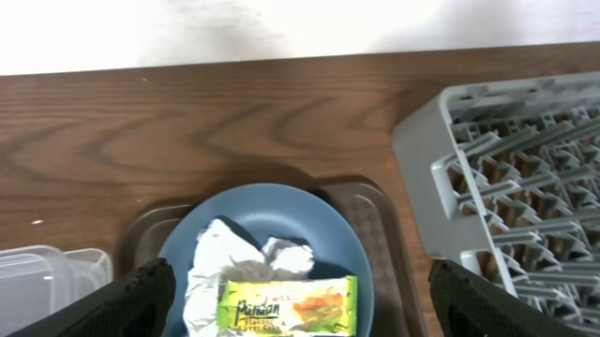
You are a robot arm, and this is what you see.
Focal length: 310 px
Give the 3D coordinates of the yellow-green snack wrapper relative to the camera origin, in centimetres, with the axis convention x right, y down, z forward.
Answer: -2.5, 13.4, 29.1
